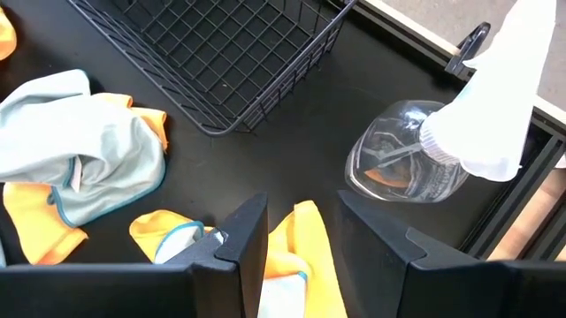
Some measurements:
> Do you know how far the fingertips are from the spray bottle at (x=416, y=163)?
120 millimeters
